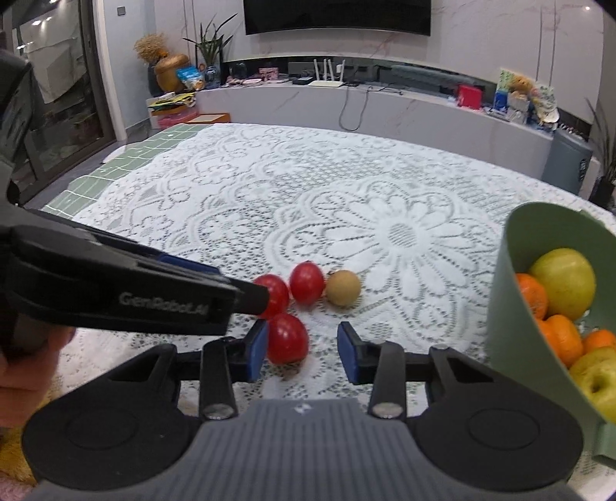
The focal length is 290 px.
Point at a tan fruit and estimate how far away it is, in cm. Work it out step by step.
Location: (343, 289)
Opposite edges: (343, 270), (343, 306)
Apparent size = 306 - 270 = 36 px
Real size ≈ 2.6 cm
Distance from the camera = focal length · real size / apparent size = 290 · 2.6 / 36 = 20.9 cm
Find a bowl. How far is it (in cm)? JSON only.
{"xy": [518, 352], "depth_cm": 10.7}
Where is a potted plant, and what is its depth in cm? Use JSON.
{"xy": [212, 46], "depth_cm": 166.4}
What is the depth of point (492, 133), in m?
1.218
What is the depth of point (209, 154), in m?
0.452
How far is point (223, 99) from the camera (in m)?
1.783
